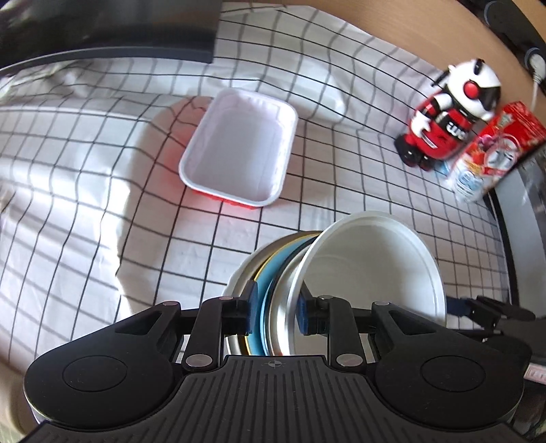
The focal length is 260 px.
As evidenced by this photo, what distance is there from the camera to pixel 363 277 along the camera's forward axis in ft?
0.624

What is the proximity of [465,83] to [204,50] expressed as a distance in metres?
0.357

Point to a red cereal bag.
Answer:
[491, 150]

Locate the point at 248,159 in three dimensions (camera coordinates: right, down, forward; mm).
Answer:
(-34, -87, 328)

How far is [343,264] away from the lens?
0.188 m

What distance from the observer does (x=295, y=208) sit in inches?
12.53

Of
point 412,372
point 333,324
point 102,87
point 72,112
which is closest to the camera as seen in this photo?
point 412,372

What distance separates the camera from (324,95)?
1.171ft

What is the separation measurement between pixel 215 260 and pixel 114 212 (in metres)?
0.122

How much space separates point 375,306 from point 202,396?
72mm

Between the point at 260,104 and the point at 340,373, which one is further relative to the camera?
the point at 260,104

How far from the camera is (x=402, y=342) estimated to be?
0.064 meters

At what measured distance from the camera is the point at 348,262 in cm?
18.8

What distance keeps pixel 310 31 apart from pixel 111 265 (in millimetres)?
421

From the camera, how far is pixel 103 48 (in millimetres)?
231

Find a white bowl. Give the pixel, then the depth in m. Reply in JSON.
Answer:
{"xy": [372, 266], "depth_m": 0.187}

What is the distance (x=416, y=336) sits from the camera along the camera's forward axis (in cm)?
6.5

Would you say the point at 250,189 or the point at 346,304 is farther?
the point at 250,189

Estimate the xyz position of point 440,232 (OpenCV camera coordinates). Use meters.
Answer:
(0.283, 0.011, 0.371)
